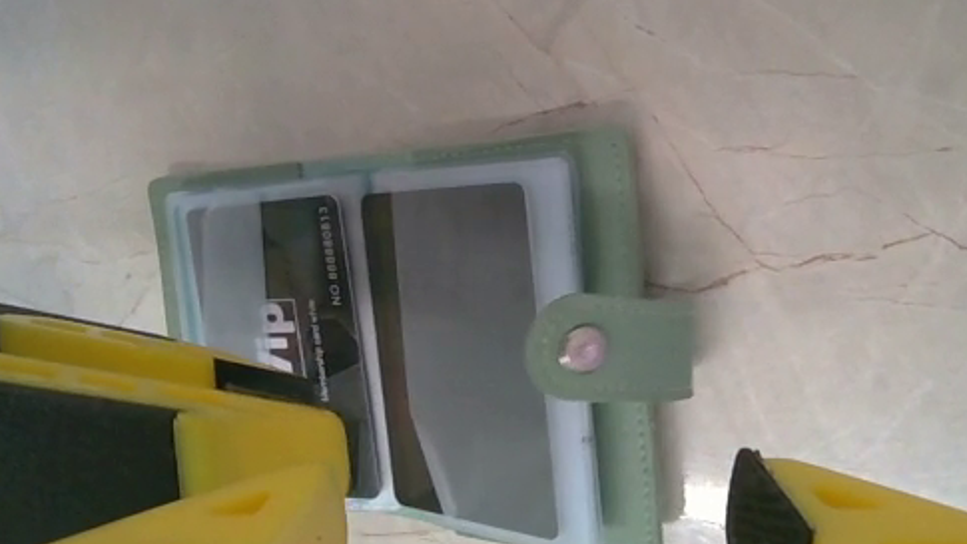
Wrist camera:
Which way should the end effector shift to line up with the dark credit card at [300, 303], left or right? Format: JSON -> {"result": "left"}
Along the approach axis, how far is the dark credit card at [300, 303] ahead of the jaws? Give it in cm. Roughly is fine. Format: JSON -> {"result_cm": 11}
